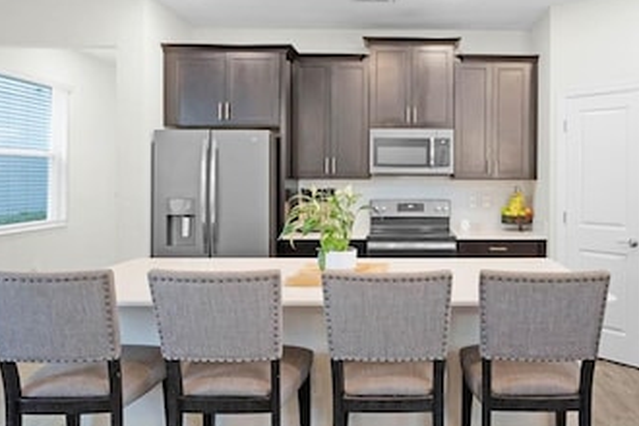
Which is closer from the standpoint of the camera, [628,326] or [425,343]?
[425,343]

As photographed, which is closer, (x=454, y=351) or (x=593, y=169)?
(x=454, y=351)

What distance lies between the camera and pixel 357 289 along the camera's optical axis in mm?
2175

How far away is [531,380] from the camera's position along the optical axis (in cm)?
221

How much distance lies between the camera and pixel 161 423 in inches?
120

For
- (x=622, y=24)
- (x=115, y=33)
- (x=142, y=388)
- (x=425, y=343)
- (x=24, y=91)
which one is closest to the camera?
(x=425, y=343)

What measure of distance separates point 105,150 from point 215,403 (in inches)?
205

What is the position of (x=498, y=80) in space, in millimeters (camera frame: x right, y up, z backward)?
(1640, 1213, -4992)

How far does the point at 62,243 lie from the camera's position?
6.70m

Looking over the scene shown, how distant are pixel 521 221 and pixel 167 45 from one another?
3.50 m

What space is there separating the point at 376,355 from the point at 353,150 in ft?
10.6

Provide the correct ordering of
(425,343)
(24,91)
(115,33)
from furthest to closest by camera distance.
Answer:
(24,91) > (115,33) > (425,343)

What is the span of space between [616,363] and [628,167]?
5.00 ft

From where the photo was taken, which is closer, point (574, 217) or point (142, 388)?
point (142, 388)

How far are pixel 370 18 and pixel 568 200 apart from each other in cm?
239

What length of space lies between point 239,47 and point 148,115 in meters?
0.94

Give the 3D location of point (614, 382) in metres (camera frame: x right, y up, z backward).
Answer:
(2.09, -1.21, -3.87)

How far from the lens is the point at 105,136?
7.00 m

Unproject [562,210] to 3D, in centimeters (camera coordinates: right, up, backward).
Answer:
(200, 2, -448)

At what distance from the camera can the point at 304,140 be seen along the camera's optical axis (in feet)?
17.5

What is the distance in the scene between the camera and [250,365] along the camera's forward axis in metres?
2.49

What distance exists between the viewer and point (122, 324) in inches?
120

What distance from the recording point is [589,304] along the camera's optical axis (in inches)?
81.1
